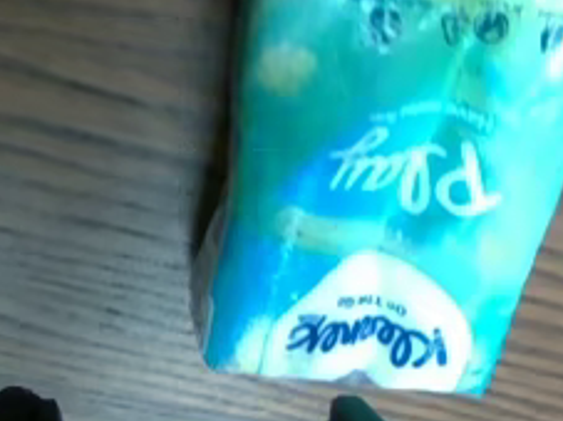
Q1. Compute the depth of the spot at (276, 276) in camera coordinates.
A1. 12.8 centimetres

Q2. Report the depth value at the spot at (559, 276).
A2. 16.9 centimetres

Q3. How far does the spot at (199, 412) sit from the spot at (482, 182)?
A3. 8.7 centimetres

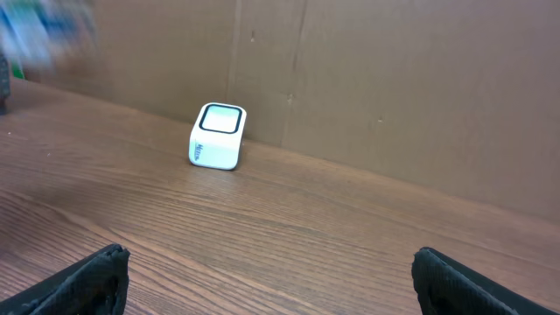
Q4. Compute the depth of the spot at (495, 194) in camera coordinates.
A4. 56.5 centimetres

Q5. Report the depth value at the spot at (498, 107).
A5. 51.1 centimetres

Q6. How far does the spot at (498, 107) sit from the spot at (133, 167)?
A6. 65.6 centimetres

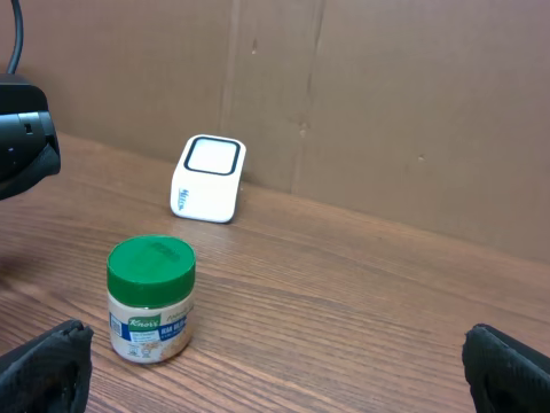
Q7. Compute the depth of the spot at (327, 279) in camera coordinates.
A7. 44.4 centimetres

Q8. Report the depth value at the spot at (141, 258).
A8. 28.1 centimetres

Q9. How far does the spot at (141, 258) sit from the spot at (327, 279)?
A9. 23.5 centimetres

